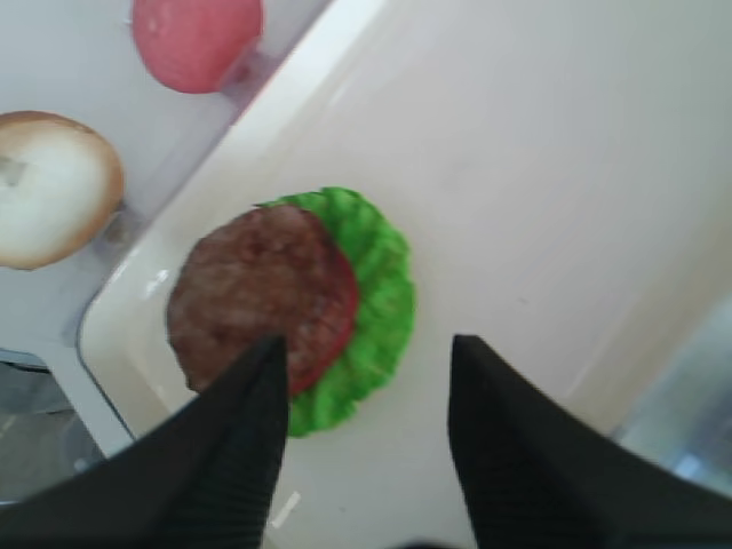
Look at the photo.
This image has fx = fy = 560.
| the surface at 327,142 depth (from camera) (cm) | 31 |
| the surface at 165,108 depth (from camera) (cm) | 37 |
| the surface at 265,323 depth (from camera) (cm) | 24 |
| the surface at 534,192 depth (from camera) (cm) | 26 |
